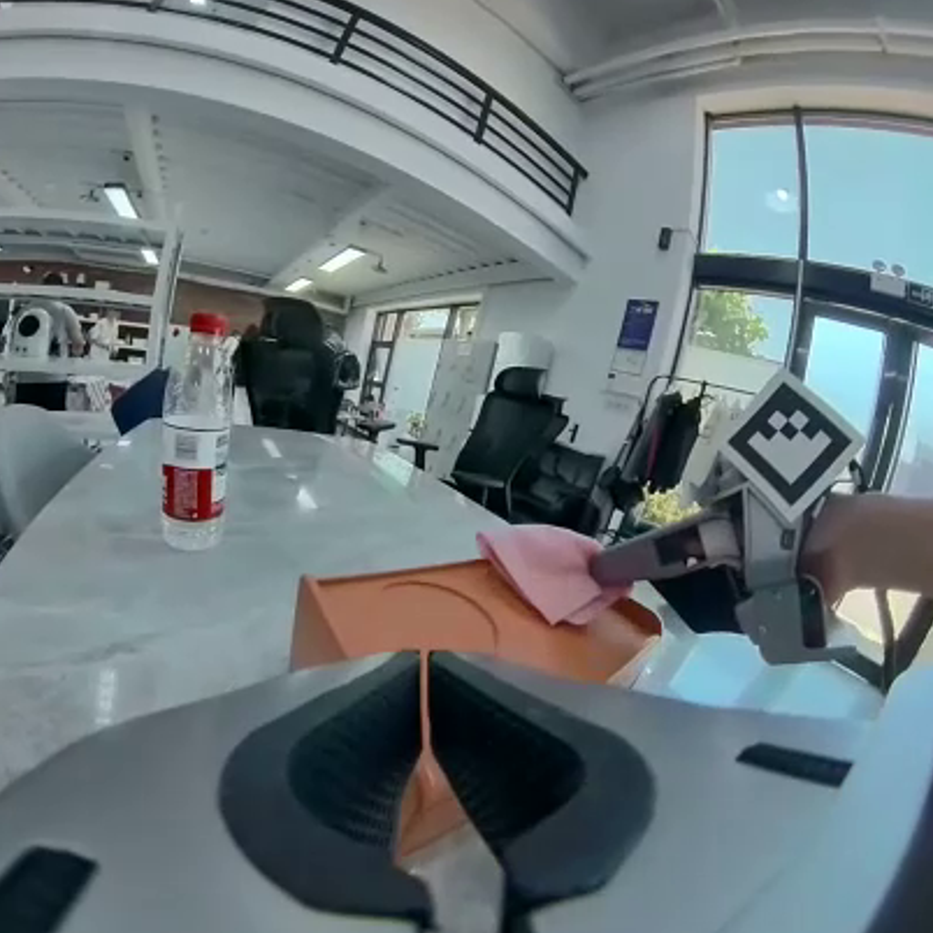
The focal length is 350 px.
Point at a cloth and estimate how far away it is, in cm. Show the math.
Location: (541, 572)
Endpoints: (517, 524), (601, 614)
Size in pixels = √((601 − 517)² + (614 − 524)²) = 123 px
Actual size ≈ 9.5 cm
Depth = focal length × actual size / size in pixels = 350 × 9.5 / 123 = 27.0 cm
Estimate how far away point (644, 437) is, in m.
2.36
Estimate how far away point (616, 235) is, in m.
2.63
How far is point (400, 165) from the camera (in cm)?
186.7
